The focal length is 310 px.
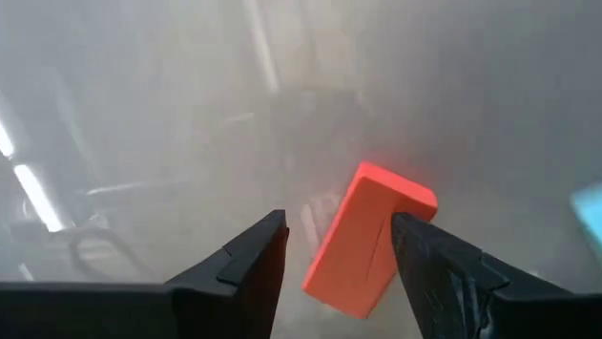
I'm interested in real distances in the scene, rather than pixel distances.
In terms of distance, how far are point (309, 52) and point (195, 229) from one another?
0.102 meters

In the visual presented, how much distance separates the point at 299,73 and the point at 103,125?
0.331ft

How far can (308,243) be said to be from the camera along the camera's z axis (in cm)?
14.0

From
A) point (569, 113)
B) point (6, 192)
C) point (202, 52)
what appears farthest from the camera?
point (6, 192)

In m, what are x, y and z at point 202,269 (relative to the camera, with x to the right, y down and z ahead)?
(-0.021, 0.021, 0.065)

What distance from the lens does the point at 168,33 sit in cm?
12.3

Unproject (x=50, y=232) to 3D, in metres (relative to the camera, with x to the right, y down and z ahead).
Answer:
(-0.154, 0.039, 0.188)

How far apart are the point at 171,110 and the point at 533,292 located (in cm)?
13.6

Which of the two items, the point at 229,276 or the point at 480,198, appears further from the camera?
the point at 480,198

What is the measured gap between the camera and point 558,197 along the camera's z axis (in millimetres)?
105

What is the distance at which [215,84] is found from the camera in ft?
0.410

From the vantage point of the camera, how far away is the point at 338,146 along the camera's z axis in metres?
0.120

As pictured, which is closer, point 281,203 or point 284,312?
point 281,203

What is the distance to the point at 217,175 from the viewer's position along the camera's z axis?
0.140m

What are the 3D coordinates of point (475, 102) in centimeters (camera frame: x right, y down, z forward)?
(5.8, -2.2, 10.2)

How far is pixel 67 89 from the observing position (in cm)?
14.6

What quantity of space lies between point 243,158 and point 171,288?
0.323ft

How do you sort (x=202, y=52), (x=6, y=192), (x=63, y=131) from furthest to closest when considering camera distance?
(x=6, y=192)
(x=63, y=131)
(x=202, y=52)

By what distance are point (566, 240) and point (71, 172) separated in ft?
0.745

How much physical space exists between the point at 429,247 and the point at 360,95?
0.193 feet

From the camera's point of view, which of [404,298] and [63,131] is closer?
[404,298]

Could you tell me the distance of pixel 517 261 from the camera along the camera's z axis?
0.116 metres

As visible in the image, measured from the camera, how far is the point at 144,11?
12.3 cm
